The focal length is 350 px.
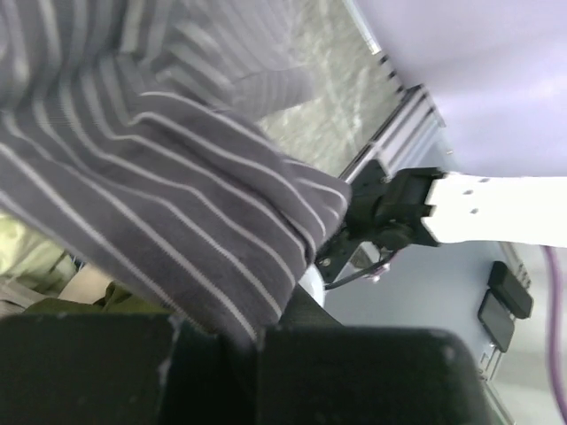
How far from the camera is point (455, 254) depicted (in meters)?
0.66

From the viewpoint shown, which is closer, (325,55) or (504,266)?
(325,55)

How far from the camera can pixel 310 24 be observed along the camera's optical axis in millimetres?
477

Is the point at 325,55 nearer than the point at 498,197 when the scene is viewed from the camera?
No

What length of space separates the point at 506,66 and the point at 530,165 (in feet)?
0.61

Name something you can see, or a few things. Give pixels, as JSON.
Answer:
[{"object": "striped underwear", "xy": [177, 194]}]

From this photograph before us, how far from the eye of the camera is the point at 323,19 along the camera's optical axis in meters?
0.49

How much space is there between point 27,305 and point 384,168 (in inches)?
18.86

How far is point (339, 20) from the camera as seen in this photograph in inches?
20.08

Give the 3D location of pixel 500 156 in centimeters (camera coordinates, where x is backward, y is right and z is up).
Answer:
(-61.8, 39.2, 10.5)

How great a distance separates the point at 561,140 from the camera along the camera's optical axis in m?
0.54

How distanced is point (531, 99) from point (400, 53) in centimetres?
21.5

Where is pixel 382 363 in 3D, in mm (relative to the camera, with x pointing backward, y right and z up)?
(-31, 9, -13)

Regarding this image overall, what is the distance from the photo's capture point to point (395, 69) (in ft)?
1.95

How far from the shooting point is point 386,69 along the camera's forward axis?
0.57 meters

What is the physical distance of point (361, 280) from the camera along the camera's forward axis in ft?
1.70

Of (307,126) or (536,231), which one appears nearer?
(536,231)

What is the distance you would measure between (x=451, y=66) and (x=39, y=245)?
0.61 meters
